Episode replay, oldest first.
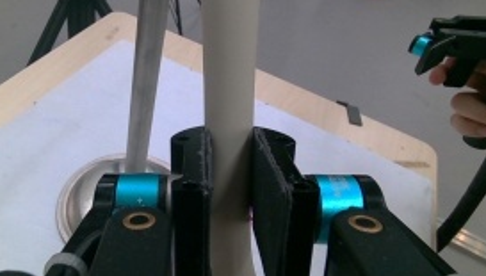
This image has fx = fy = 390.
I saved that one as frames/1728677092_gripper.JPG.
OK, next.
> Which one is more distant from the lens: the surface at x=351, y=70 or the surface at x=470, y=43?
The surface at x=351, y=70.
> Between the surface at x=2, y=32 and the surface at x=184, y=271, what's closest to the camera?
The surface at x=184, y=271.
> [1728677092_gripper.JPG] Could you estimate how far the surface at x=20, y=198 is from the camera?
14.4 inches.
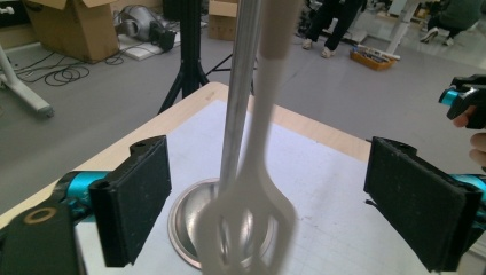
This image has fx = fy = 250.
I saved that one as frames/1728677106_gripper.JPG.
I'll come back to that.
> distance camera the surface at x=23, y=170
43.7 inches.
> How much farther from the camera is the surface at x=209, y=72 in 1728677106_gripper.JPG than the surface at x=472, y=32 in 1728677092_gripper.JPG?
64.4 inches.
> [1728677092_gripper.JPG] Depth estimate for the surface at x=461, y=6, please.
121.1 inches.
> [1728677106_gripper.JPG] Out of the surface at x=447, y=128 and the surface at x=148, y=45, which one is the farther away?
The surface at x=148, y=45.
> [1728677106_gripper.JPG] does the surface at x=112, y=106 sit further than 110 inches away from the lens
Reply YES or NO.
NO.
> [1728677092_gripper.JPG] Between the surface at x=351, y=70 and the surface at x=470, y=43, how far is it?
69.5 inches.
